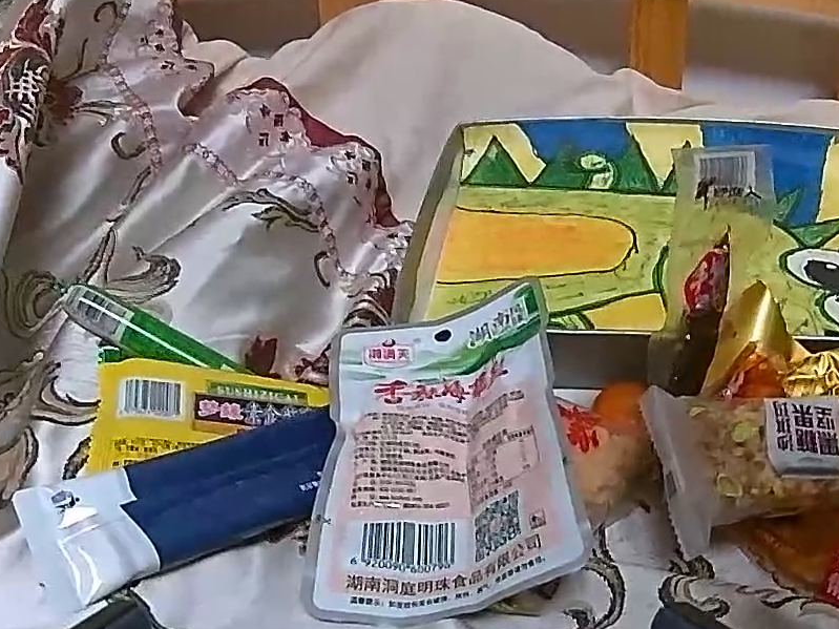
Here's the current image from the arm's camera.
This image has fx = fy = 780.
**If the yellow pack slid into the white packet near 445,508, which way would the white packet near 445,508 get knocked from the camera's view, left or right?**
Right

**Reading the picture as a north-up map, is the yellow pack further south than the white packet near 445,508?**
No

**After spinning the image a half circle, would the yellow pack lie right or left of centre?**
Right

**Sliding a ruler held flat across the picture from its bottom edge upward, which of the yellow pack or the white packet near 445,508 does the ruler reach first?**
The white packet

